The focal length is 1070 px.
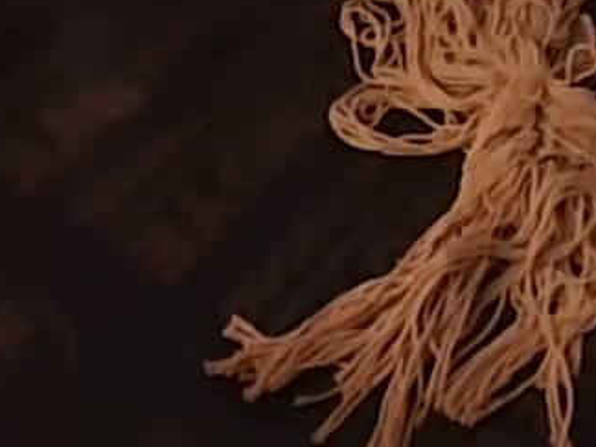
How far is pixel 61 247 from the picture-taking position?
45.9cm

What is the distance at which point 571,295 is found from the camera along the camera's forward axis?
1.443 ft

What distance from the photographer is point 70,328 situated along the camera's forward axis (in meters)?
0.433

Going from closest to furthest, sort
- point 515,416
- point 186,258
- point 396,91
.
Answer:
point 515,416 < point 186,258 < point 396,91

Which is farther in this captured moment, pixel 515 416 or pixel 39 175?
pixel 39 175

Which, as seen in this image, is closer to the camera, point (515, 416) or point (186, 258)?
point (515, 416)

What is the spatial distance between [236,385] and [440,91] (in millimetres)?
180

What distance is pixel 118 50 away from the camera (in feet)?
1.753

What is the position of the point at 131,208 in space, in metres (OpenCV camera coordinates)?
(-0.073, -0.007, 0.472)

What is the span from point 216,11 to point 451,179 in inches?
6.27

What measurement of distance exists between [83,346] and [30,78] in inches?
6.24

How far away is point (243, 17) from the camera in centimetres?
55.1

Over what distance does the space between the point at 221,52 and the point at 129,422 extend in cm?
20.2

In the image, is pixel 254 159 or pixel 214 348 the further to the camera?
pixel 254 159

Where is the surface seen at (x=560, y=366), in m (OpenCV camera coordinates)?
(0.102, 0.056, 0.422)

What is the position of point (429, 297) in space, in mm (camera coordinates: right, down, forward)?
(52, 29, 425)

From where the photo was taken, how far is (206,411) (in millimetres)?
408

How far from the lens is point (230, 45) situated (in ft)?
1.757

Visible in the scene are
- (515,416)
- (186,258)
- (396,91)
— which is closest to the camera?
(515,416)

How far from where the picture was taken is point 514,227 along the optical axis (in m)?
0.447

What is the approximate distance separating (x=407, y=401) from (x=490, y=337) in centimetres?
4.6

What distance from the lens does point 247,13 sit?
21.74 inches

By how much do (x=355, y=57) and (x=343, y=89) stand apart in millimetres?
24
